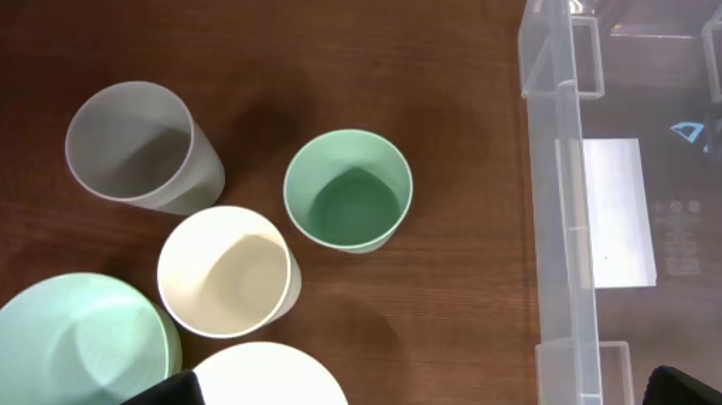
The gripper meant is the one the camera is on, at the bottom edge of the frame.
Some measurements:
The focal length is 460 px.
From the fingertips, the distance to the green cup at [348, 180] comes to 28 cm.
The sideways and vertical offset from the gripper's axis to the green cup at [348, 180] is 6 cm to the left and 5 cm down.
